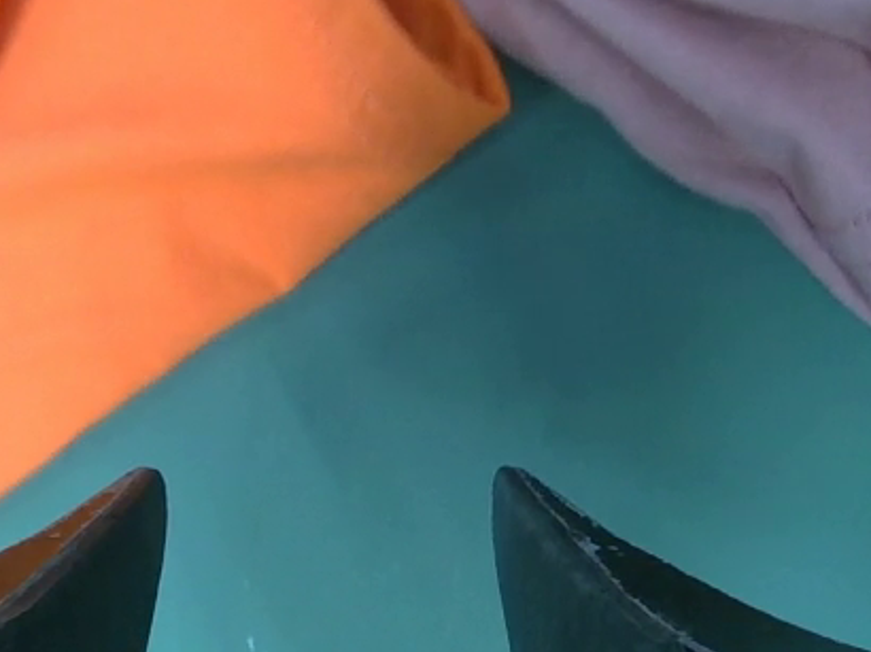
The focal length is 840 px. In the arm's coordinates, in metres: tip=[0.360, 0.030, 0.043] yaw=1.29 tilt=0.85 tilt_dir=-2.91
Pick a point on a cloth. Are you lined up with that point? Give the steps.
Cloth: pixel (795, 28)
Spot straight below the gripper: (396, 452)
Error right in the image ≈ 0.068 m
Error up in the image ≈ 0.073 m
Image right, in the arm's axes = (cos(yaw), sin(yaw)) = (cos(1.29), sin(1.29)) = (0.277, 0.961)
Image up, in the arm's axes = (-sin(yaw), cos(yaw)) = (-0.961, 0.277)
Move = error right × image right + error up × image up = 0.068 × (0.277, 0.961) + 0.073 × (-0.961, 0.277) = (-0.051, 0.086) m
New position = tip + move = (0.360, 0.030) + (-0.051, 0.086) = (0.309, 0.116) m
Length of the move = √((-0.051)² + 0.086²) = 0.100 m
Lined up (within 0.02 m)? 0.100 ≥ 0.02, so no
